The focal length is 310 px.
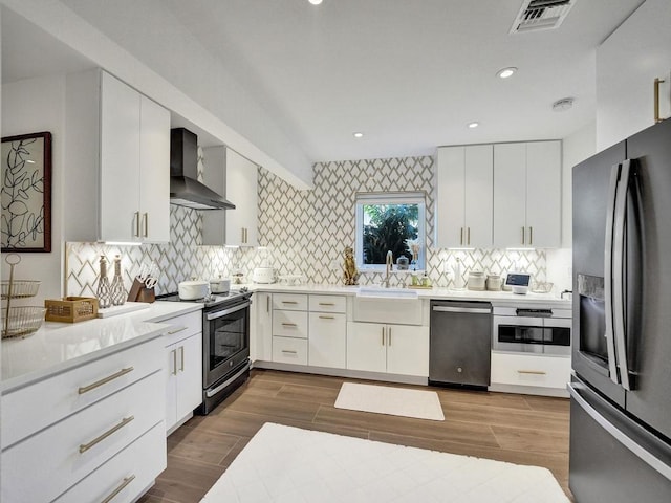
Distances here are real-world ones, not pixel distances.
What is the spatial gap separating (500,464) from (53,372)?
241cm

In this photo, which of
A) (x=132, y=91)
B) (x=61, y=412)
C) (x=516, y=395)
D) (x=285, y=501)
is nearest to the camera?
(x=61, y=412)

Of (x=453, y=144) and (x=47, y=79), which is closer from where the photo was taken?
(x=47, y=79)

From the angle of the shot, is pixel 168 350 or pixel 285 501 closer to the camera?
pixel 285 501

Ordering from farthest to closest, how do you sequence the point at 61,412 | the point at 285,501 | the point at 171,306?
the point at 171,306 > the point at 285,501 > the point at 61,412

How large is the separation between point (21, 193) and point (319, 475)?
8.11 ft

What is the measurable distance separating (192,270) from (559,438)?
352 centimetres

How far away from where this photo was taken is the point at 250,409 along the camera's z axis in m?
2.61

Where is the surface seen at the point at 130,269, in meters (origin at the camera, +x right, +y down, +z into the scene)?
(-1.65, 0.15, 2.48)

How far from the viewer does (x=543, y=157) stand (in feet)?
10.7

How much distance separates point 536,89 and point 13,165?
3.54 m

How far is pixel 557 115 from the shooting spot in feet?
8.85

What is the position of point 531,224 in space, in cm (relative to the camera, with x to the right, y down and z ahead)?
(209, -29, 329)

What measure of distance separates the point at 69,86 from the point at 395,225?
3311 mm

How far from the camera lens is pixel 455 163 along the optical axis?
11.3ft

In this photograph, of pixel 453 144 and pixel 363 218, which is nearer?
pixel 453 144

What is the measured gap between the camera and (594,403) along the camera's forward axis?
1387 mm

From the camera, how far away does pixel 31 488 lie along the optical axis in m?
1.08

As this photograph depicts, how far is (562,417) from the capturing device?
256 cm

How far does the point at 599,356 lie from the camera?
140 cm

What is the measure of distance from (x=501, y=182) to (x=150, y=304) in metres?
3.56

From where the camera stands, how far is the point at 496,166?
3369 mm

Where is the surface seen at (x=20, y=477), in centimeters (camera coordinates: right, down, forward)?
(-106, 76, 104)
